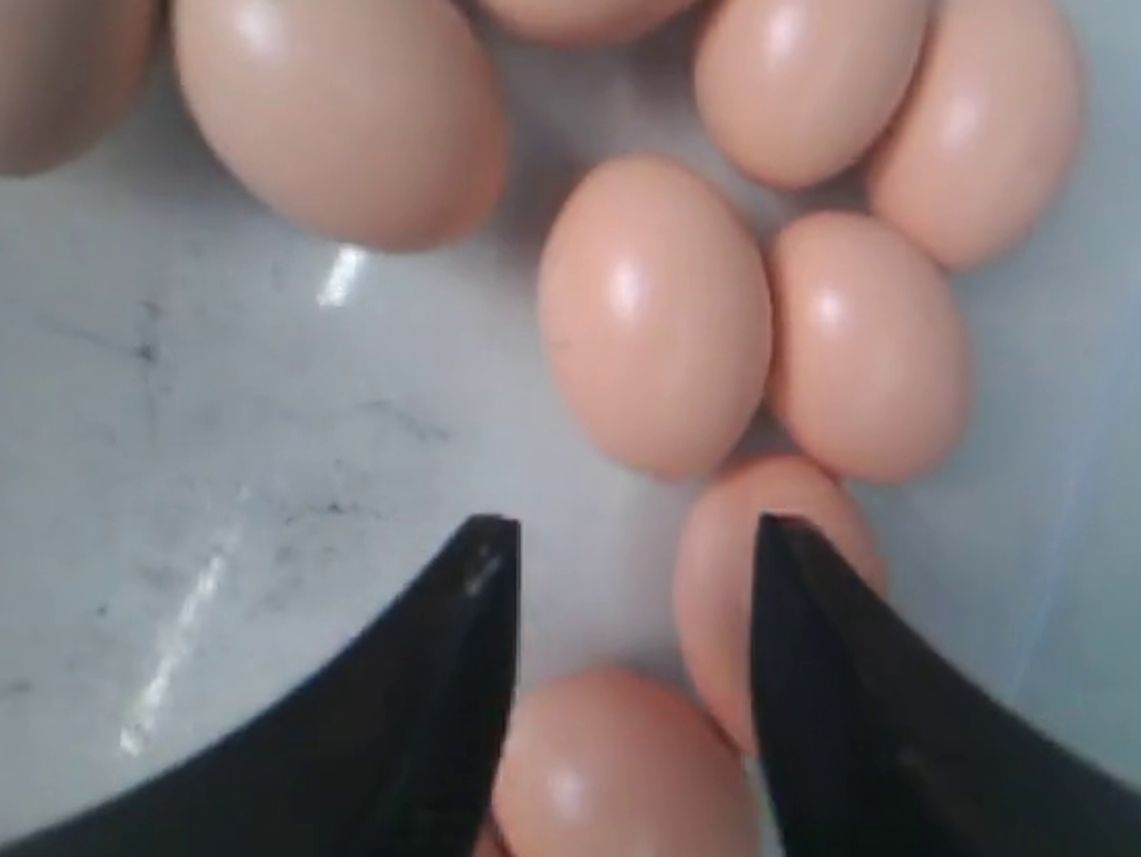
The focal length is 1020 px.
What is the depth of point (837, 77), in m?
0.178
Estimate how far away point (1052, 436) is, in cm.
26.4
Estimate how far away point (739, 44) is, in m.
0.181
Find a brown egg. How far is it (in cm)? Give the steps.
Position in the image: (976, 156)
Endpoints: (911, 92), (1074, 160)
Apparent size = √((1074 - 911)² + (160 - 92)²) = 177 px
True size ≈ 3.6 cm
Distance from the camera = focal length · true size / apparent size = 1020 · 3.6 / 177 = 20.7 cm
